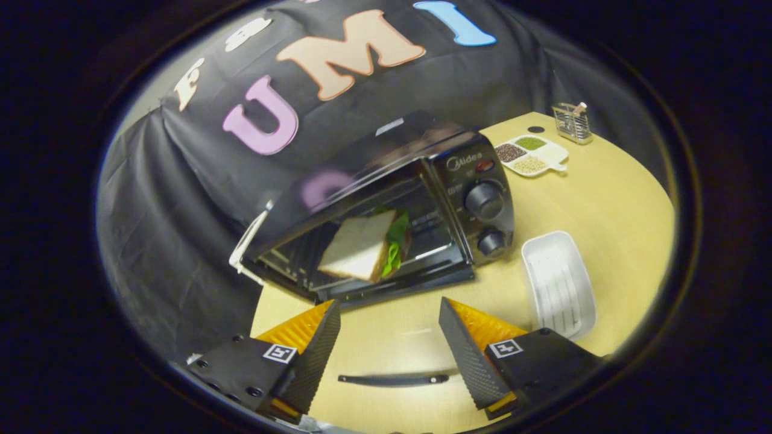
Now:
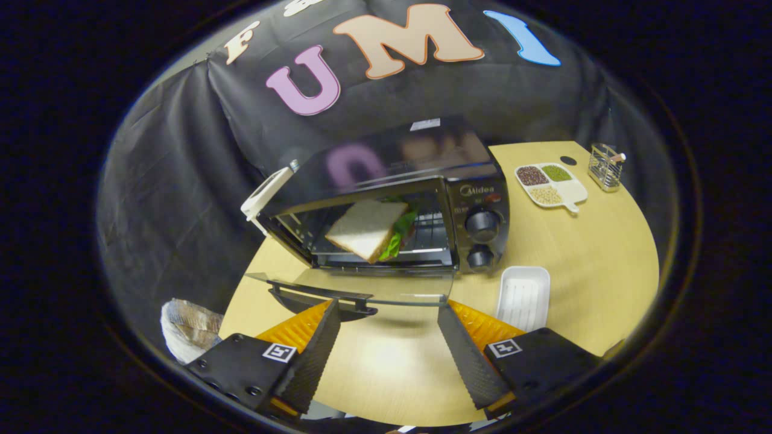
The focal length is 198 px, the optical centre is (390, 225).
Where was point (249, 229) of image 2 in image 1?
[245, 283]
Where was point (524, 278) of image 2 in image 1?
[545, 248]
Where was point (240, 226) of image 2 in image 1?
[237, 282]
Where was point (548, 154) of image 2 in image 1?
[515, 129]
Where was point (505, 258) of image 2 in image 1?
[517, 236]
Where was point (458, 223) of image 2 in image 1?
[455, 206]
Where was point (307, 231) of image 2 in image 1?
[299, 268]
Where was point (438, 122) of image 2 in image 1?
[401, 120]
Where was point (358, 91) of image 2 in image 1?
[316, 117]
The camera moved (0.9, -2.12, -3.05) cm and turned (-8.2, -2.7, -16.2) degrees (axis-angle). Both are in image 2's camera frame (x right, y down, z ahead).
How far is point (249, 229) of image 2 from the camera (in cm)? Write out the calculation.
In image 1: (245, 283)
Lens distortion: too large to triangulate
Depth by eye: about 71.9 cm
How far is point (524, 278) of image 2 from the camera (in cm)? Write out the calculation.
In image 1: (545, 248)
Lens distortion: too large to triangulate
Depth by eye: about 23.0 cm
